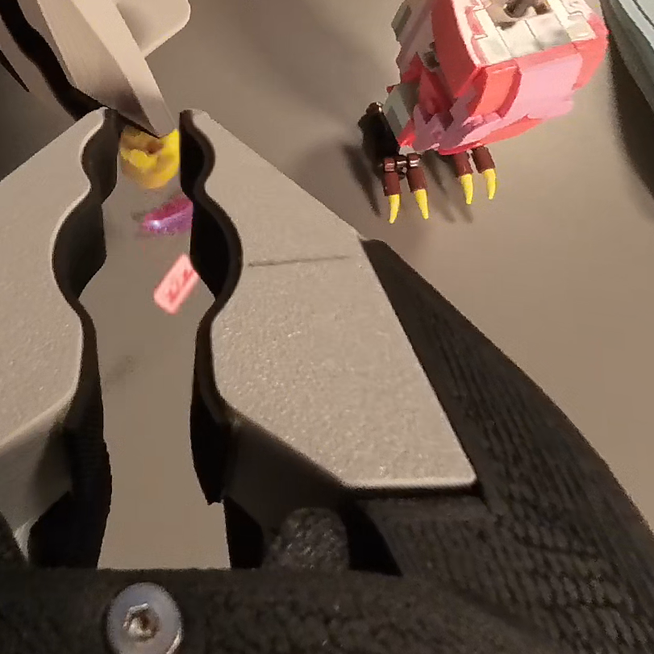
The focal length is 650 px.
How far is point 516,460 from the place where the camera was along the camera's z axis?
78mm

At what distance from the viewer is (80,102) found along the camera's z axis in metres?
0.159

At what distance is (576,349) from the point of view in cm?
25.5

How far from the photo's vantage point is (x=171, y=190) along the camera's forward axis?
9.41 inches

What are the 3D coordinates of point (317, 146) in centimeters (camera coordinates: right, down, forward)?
(-0.4, -7.1, 25.3)

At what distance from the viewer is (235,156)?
11.2 centimetres

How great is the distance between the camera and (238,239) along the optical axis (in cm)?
9.6

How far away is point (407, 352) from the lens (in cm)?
8.6

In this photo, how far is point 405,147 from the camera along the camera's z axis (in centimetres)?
24.7

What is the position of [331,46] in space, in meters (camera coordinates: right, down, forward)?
(0.003, -0.117, 0.262)

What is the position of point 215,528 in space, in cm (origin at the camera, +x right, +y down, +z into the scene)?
(-3.8, 6.1, 22.3)

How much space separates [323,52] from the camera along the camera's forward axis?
260 millimetres
